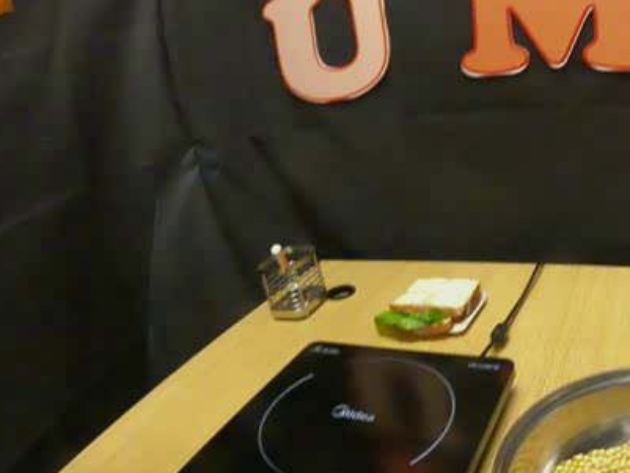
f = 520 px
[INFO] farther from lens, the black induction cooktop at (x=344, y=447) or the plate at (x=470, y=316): plate
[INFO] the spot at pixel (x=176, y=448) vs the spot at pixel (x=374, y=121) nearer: spot at pixel (x=176, y=448)
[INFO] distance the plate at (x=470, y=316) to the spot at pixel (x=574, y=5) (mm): 576
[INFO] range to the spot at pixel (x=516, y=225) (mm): 826
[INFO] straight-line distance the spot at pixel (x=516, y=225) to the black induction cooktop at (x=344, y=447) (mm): 587
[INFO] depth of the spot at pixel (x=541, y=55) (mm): 703
